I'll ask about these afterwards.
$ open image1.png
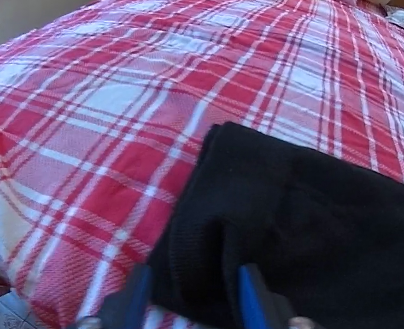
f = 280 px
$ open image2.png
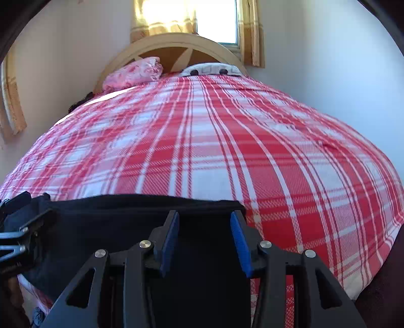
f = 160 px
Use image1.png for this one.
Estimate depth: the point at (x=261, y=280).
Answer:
97 mm
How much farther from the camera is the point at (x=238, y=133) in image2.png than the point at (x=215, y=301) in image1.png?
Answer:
139 mm
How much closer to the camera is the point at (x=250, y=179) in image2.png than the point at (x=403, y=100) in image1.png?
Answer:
186 mm
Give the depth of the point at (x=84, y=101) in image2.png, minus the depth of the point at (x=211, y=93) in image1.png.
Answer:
991 mm
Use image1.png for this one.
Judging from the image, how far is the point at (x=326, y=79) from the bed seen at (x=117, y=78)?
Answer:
264 mm
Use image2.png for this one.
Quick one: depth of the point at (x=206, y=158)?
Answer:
205 mm
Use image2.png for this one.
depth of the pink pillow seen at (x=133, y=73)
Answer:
1026 mm
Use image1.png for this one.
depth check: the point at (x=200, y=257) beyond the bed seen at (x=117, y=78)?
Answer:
no
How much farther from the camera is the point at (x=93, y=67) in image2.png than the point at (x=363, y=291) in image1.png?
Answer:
1087 mm
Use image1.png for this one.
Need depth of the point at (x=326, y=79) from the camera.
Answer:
344 mm
